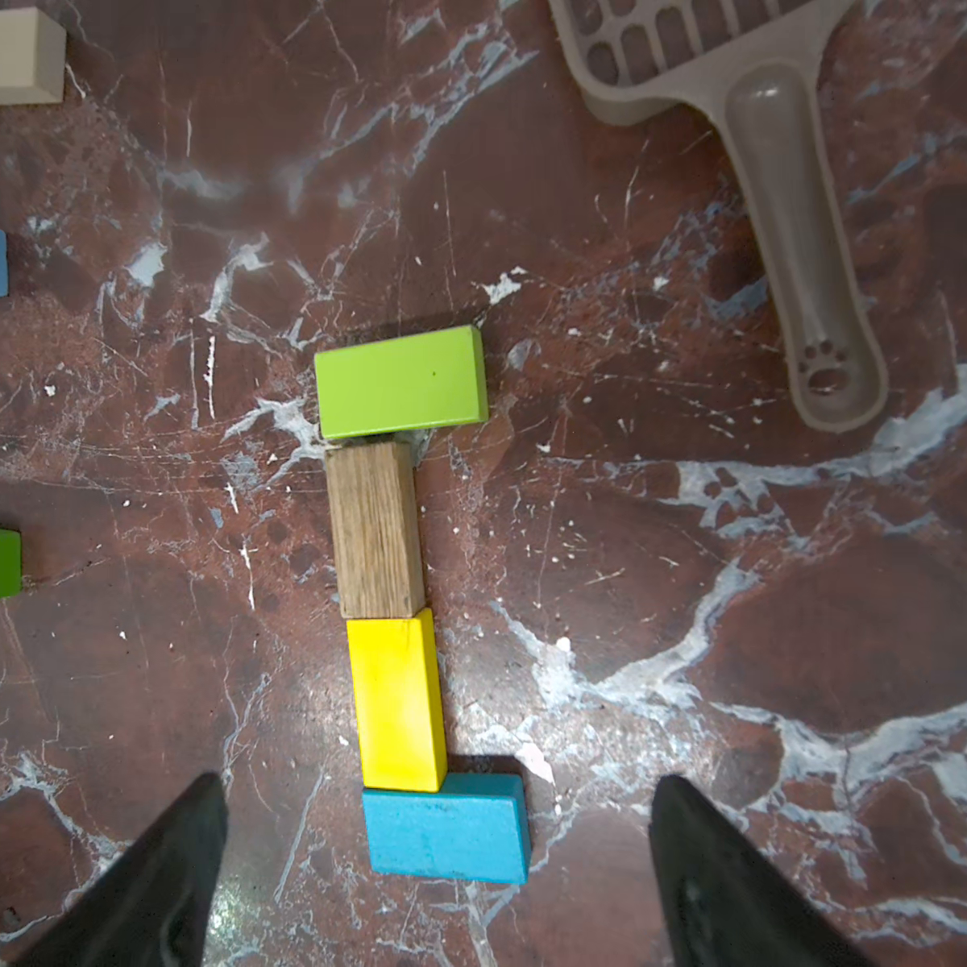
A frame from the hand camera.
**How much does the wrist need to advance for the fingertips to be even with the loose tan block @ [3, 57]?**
roughly 22.4cm

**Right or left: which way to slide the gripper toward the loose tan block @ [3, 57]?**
left

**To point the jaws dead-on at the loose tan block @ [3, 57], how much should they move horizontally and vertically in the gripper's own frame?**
left: 19.0cm; up: 13.8cm

